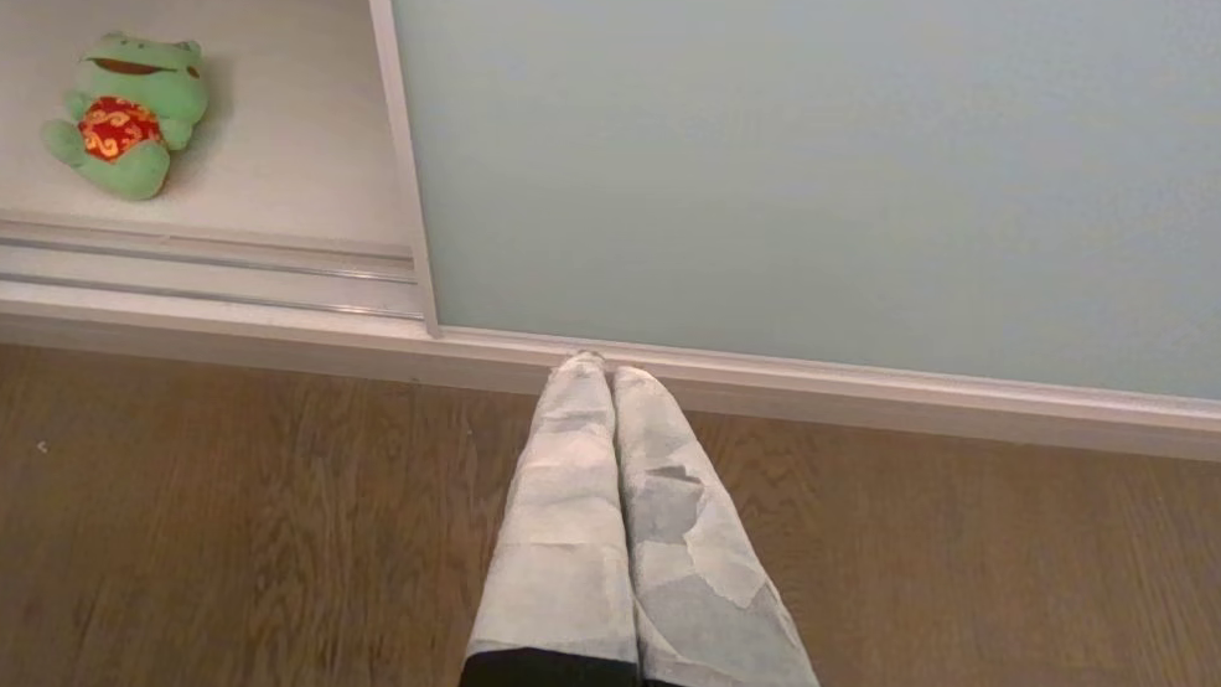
Input: How much jaw opening does the toy require?
Output: 11.4 cm wide.
Input: I'd like the distance from the camera to the toy.
Output: It's roughly 73.5 cm from the lens.
